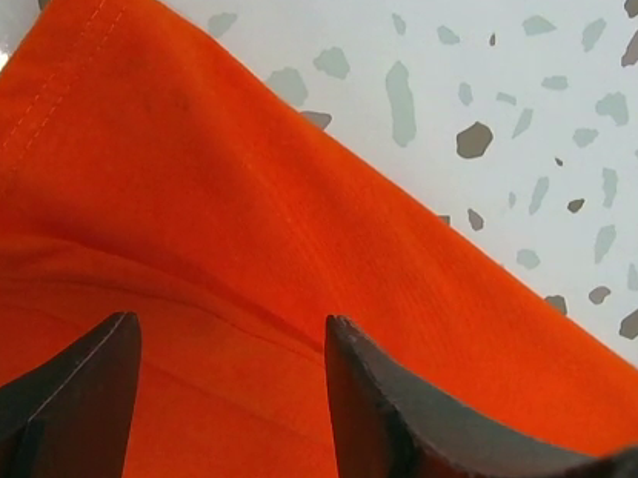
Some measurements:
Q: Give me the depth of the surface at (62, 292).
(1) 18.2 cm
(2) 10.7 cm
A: 1
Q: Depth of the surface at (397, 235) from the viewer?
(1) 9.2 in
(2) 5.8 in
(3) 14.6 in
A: 1
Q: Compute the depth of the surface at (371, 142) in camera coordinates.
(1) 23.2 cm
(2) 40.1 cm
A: 1
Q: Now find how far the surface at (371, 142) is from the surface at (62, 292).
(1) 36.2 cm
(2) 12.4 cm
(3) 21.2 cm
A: 2
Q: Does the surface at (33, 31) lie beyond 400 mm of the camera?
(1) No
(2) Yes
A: 1
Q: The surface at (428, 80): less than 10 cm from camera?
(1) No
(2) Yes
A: 1
